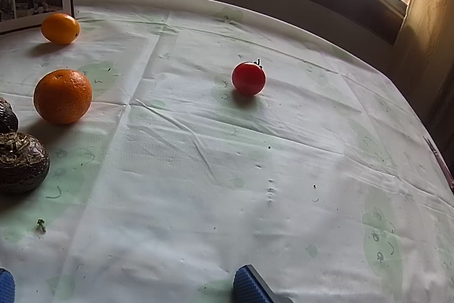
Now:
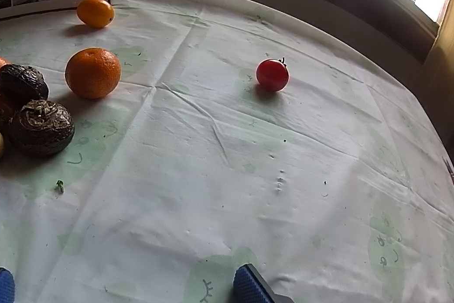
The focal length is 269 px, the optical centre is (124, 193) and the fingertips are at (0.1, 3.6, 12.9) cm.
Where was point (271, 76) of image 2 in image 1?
[248, 80]
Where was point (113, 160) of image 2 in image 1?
[94, 192]
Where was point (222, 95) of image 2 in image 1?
[200, 106]
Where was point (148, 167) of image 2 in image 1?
[132, 196]
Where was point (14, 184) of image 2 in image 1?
out of view
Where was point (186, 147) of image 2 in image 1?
[169, 169]
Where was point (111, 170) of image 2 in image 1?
[93, 202]
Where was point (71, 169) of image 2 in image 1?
[51, 205]
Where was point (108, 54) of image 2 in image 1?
[77, 75]
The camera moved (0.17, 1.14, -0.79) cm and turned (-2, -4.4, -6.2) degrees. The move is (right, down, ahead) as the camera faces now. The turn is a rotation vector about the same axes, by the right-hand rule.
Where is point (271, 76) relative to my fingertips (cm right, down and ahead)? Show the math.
In image 1: (248, 80)
Lens distortion: too large to triangulate
Estimated depth ~ 18.6 cm
Right of the camera ~ 12.4 cm
Down from the camera ~ -9.9 cm
Offset = (right, down, depth) - fingertips = (12.4, -9.9, 18.6) - (0.1, 3.6, 12.9) = (12.3, -13.5, 5.7) cm
Between the fingers? no
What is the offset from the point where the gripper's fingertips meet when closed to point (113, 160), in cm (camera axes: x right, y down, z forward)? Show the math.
In image 1: (94, 192)
Lens distortion: small
With the camera's turn undone = (94, 192) rotated by (2, 4.4, 6.2) degrees = (116, 181)
Disparity in y = 181 - 160 = 21 px
Pixels from centre = 181 - 193 = -12 px
Depth = (focal length * move down - pixels from centre * move ahead) / disparity = (269 * 1.14 - (-12) * (-0.79)) / 21 = (306.66 - 9.48) / 21 = 297.18 / 21 = 14.2 cm
Right of the camera = (x - centre x) * depth / focal length = (113 - 124) * 14.2 / 269 = -0.6 cm
Down from the camera = (y - centre y) * depth / focal length = (160 - 193) * 14.2 / 269 = -1.7 cm
Offset = (right, down, depth) - fingertips = (-0.6, -1.7, 14.2) - (0.1, 3.6, 12.9) = (-0.7, -5.3, 1.3) cm
Between the fingers? no
